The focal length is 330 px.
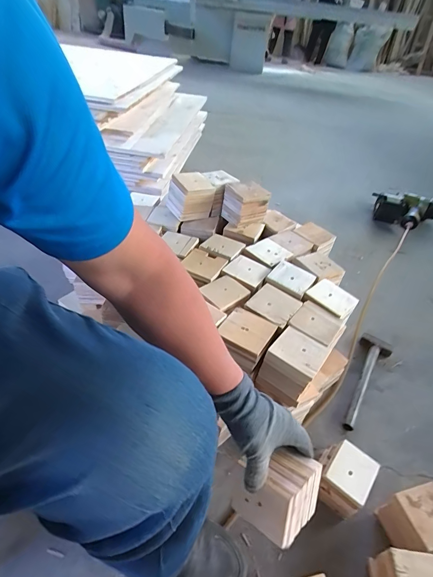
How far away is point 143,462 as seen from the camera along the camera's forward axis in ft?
0.751

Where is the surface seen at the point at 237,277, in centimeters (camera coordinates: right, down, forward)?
(4.6, -2.5, 73.5)

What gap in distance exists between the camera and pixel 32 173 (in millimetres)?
215

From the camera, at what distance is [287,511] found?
0.425 meters

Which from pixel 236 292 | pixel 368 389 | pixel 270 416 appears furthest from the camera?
pixel 368 389

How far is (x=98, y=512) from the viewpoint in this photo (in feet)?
0.799

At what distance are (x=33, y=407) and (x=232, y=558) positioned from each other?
0.485 meters

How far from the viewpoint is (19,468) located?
24.9 centimetres

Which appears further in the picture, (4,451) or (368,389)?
(368,389)

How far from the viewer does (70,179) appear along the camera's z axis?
0.786 feet

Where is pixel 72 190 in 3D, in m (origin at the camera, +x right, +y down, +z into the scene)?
(-0.107, -0.073, 0.245)

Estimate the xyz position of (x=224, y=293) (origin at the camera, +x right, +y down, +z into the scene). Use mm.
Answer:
(17, 11, 692)

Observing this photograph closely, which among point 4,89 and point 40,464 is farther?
point 40,464

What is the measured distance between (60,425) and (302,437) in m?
0.354

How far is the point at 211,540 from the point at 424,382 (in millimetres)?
710

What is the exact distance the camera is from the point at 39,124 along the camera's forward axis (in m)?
0.198

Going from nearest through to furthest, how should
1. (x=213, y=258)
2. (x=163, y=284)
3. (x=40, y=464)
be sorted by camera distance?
(x=40, y=464)
(x=163, y=284)
(x=213, y=258)

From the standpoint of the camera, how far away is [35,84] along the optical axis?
0.615ft

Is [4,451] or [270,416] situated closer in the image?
[4,451]

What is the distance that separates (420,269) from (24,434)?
1.471 m

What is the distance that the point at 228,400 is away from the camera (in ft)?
1.415

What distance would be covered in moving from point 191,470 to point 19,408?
14.0cm

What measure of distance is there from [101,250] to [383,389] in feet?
2.797
